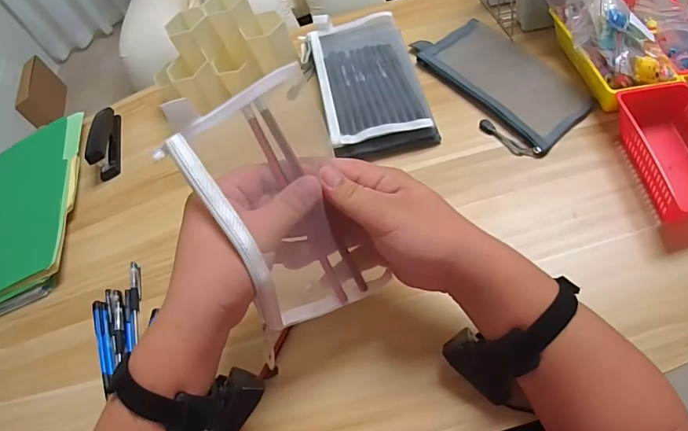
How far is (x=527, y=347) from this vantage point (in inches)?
13.27

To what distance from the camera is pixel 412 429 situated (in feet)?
1.32

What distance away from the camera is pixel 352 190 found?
0.36 meters

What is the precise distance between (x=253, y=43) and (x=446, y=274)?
0.40 m

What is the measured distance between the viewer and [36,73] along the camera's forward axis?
1709mm

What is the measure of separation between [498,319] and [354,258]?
0.422 feet

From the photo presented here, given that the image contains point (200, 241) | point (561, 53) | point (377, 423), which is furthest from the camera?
point (561, 53)

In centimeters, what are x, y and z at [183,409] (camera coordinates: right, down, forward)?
(-11.5, 13.6, 31.3)

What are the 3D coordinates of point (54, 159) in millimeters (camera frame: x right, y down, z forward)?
(-438, -100, 647)

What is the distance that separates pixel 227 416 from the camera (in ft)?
1.15

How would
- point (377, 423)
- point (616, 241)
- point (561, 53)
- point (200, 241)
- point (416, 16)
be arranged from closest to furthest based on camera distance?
1. point (200, 241)
2. point (377, 423)
3. point (616, 241)
4. point (561, 53)
5. point (416, 16)

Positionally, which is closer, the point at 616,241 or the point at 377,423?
the point at 377,423

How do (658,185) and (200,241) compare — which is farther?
(658,185)

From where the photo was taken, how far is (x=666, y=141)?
0.48 metres

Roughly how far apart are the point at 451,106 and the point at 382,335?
287mm

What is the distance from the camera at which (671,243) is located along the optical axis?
435mm

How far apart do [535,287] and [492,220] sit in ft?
0.51

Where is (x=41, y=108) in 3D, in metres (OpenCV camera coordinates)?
(-1.108, -0.443, 1.526)

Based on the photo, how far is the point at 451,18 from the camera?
633 millimetres

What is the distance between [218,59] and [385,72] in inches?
9.10

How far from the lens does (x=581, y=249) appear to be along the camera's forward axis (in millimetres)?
457

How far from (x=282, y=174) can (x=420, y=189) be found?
0.347ft

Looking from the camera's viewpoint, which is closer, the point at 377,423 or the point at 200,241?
the point at 200,241
